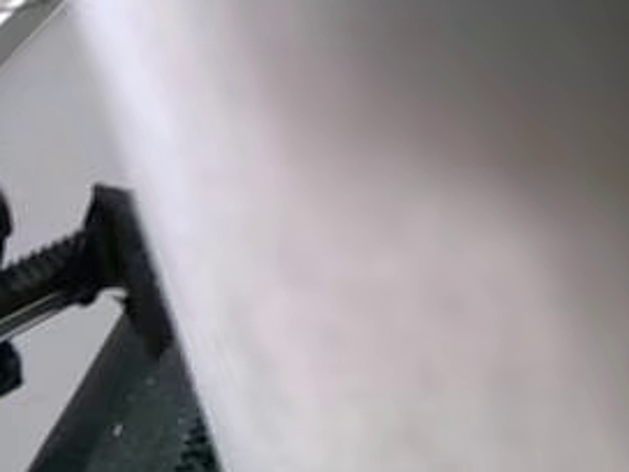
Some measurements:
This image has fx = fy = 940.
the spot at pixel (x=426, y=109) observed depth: 5 cm
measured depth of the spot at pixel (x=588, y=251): 5 cm
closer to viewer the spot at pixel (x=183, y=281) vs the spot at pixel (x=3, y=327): the spot at pixel (x=183, y=281)
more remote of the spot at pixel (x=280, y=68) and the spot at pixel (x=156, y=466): the spot at pixel (x=156, y=466)
